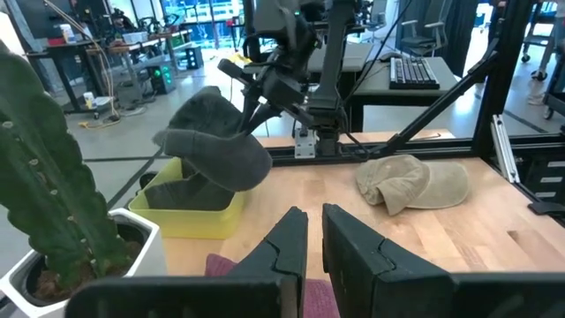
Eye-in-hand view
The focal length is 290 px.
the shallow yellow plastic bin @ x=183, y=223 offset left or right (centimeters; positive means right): -18.5
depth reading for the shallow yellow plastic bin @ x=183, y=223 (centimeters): 48.7
